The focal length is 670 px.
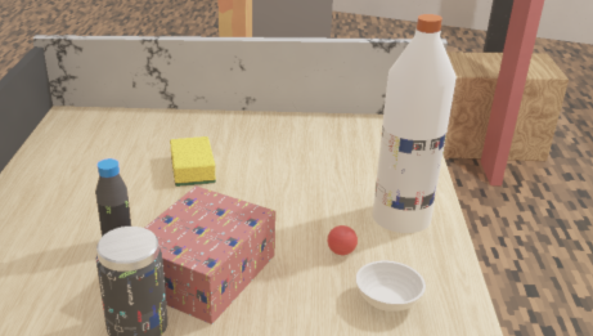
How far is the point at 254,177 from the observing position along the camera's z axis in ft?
3.79

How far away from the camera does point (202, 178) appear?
112.0 cm

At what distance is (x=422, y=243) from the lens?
1.00 metres

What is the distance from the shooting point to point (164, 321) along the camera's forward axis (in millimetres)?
801

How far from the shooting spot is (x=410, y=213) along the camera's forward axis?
39.74 inches

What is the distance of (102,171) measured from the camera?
889 mm

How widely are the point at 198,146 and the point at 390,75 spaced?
383mm

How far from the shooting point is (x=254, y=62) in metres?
1.33

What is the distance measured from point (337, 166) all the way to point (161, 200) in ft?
1.04

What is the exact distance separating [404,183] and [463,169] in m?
1.53

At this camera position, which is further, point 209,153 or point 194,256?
point 209,153

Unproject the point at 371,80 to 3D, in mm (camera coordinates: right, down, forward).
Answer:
(142, -170, 1349)

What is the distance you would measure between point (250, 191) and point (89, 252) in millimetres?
292

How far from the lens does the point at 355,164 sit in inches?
47.42

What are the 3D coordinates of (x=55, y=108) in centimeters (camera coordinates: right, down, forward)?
(-50.9, -12.7, 137.3)
